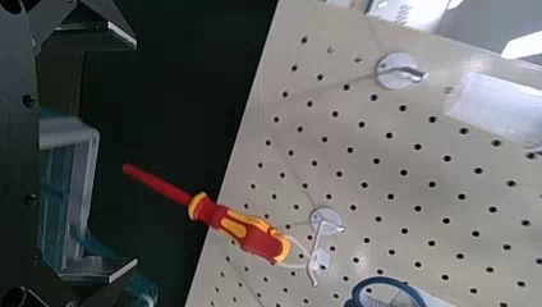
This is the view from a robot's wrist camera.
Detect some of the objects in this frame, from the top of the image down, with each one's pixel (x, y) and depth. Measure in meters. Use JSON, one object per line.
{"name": "metal pegboard hook", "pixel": [399, 70], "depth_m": 0.260}
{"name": "beige pegboard", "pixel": [432, 201], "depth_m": 0.280}
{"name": "metal pegboard hook", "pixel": [327, 220], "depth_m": 0.318}
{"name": "red and yellow screwdriver", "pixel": [251, 233], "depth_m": 0.242}

